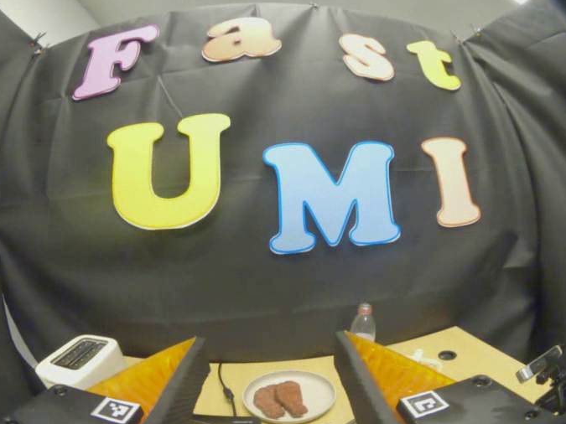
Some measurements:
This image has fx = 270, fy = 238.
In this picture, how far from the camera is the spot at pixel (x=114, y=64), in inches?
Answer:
27.5 inches.
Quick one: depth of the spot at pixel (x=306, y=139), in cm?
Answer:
72.3 centimeters.
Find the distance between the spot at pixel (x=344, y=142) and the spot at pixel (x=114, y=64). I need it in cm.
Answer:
88.0 centimeters.
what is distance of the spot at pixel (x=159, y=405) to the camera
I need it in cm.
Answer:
6.4 centimeters.
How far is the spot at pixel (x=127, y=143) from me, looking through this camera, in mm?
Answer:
651 millimeters.
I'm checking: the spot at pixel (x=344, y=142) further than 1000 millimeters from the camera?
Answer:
Nope.
